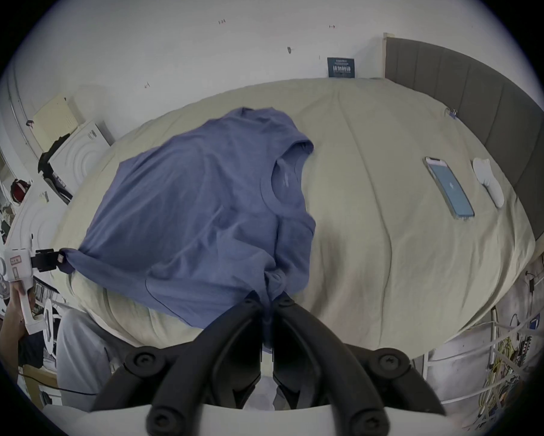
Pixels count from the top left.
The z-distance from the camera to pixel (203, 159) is 30.4 centimetres.
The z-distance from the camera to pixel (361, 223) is 20.0 centimetres.
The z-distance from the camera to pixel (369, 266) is 16.9 centimetres.
